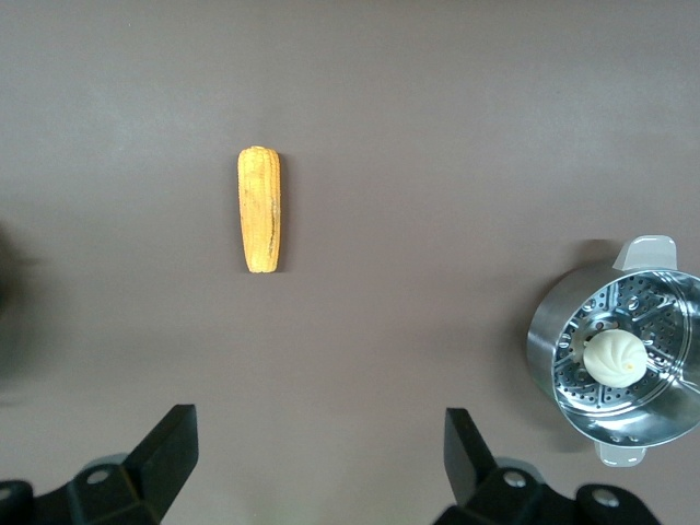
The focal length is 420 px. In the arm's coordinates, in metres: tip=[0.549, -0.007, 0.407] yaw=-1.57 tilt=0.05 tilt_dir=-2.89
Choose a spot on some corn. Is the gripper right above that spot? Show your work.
Corn: at (258, 163)
Spot straight below the gripper: (337, 259)
Gap right in the picture ≈ -0.091 m
Gap up in the picture ≈ 0.123 m
Picture right, in the arm's axes = (cos(yaw), sin(yaw)) = (cos(-1.57), sin(-1.57)) = (0.001, -1.000)
Picture up, in the arm's axes = (-sin(yaw), cos(yaw)) = (1.000, 0.001)
Move = gap right · picture right + gap up · picture up = -0.091 · (0.001, -1.000) + 0.123 · (1.000, 0.001) = (0.123, 0.091) m
New position = tip + move = (0.549, -0.007) + (0.123, 0.091) = (0.672, 0.084) m
Distance to move = √(0.123² + 0.091²) = 0.153 m
Lined up (within 0.02 m)? 0.153 ≥ 0.02, so no
